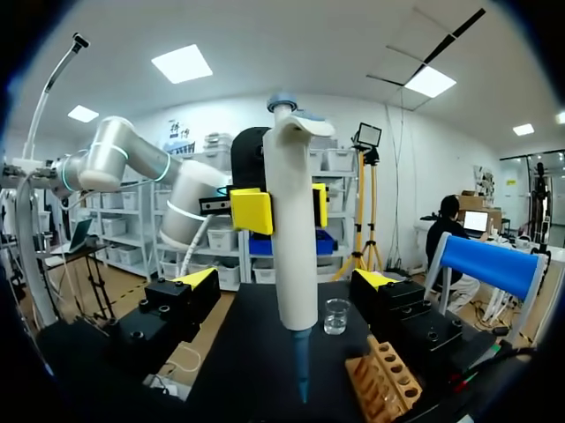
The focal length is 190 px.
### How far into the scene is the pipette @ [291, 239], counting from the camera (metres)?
0.100 metres

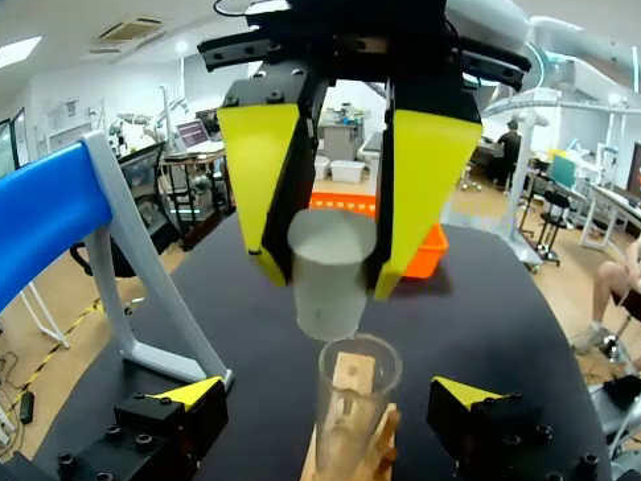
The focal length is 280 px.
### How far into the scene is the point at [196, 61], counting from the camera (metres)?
4.752 metres

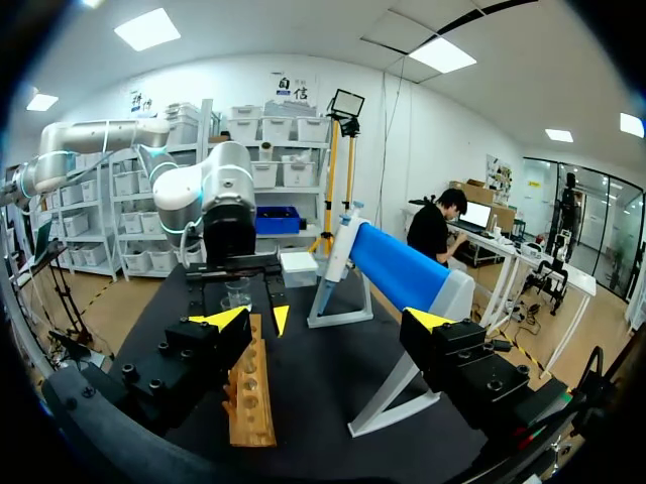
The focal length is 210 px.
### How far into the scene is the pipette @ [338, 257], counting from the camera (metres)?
0.360 metres

